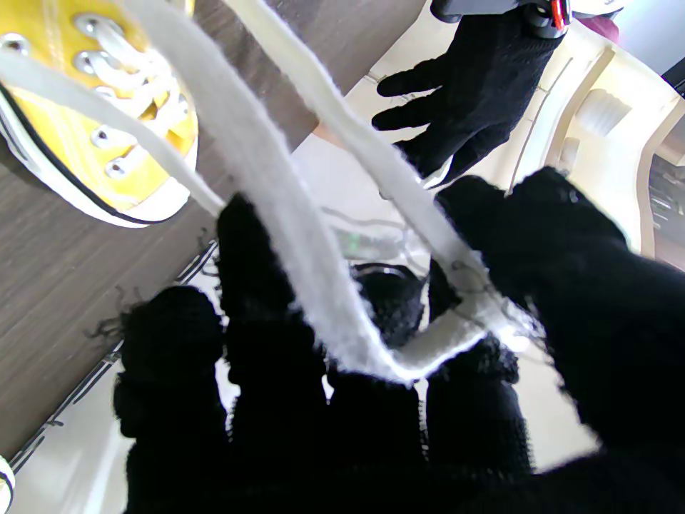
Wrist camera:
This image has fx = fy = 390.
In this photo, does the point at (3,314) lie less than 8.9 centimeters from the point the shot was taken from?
No
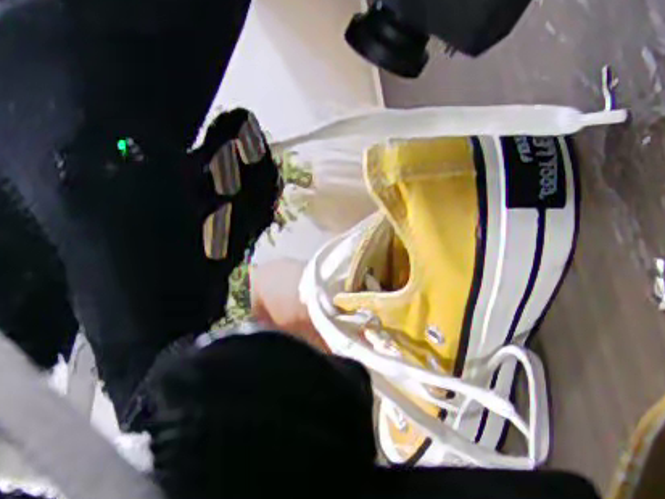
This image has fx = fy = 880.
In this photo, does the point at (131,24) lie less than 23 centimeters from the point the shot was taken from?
Yes
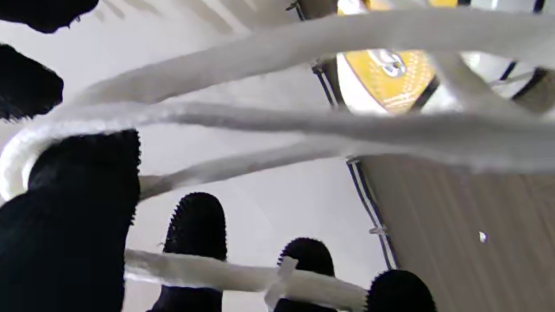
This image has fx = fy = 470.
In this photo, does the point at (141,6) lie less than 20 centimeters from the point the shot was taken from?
No
